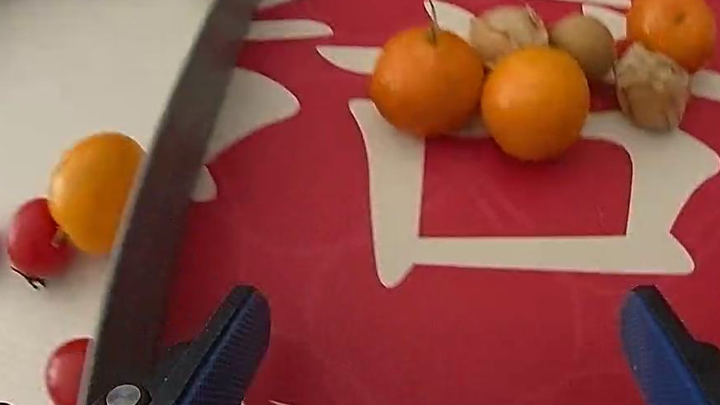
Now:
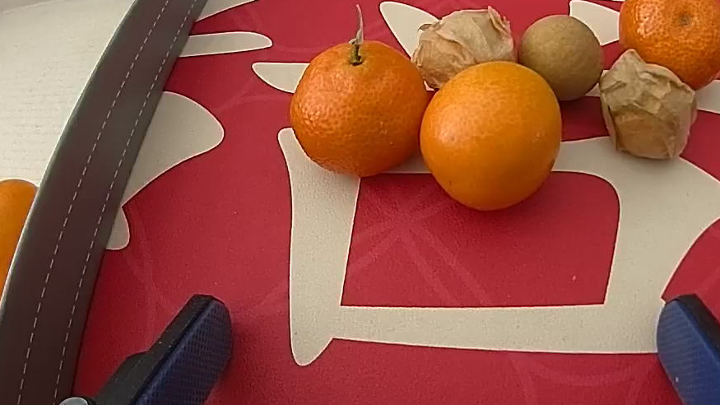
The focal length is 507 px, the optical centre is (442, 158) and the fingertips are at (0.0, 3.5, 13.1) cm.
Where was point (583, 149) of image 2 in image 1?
[601, 120]
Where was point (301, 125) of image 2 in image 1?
[384, 92]
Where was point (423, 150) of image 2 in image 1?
[483, 114]
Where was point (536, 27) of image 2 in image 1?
[562, 23]
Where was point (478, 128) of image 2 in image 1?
[530, 96]
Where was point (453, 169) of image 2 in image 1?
[509, 129]
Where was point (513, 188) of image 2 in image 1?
[554, 146]
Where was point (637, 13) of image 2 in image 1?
[643, 14]
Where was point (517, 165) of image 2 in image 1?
[559, 127]
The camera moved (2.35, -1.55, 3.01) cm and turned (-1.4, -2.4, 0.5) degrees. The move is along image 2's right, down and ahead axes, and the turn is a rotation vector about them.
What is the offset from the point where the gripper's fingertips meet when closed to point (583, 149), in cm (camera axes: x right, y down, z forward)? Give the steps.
Same point in image 1: (601, 120)
Lens distortion: small
Corrected for the turn = (601, 120) rotated by (1.4, 2.4, -0.5) degrees = (625, 105)
Parallax in y = 105 - 149 = -44 px
Pixels from centre = 105 - 158 = -53 px
Depth = (focal length × move down - pixels from centre × move ahead) / parallax = (507 × (-1.55) - (-53) × 3.01) / (-44) = (-785.85 - (-159.53)) / (-44) = -626.32 / (-44) = 14.2 cm
Right of the camera ≈ 4.1 cm
Down from the camera ≈ -0.3 cm
From the fingertips = (right, down, depth) - fingertips = (4.1, -0.3, 14.2) - (0.0, 3.5, 13.1) = (4.1, -3.8, 1.1) cm
Between the fingers? no
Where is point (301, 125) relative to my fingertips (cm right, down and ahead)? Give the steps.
Same point in image 1: (384, 92)
Lens distortion: small
Corrected for the turn = (384, 92) rotated by (1.4, 2.4, -0.5) degrees = (405, 80)
Parallax in x = 405 - 301 = 104 px
Pixels from centre = 405 - 442 = -37 px
Depth = (focal length × move right - pixels from centre × move ahead) / parallax = (507 × 2.35 - (-37) × 3.01) / 104 = (1191.45 - (-111.37)) / 104 = 1302.82 / 104 = 12.5 cm
Right of the camera = (x - centre x) × depth / focal length = (301 - 442) × 12.5 / 507 = -3.5 cm
Down from the camera = (y - centre y) × depth / focal length = (125 - 158) × 12.5 / 507 = -0.8 cm
From the fingertips = (right, down, depth) - fingertips = (-3.5, -0.8, 12.5) - (0.0, 3.5, 13.1) = (-3.5, -4.3, -0.6) cm
Between the fingers? no
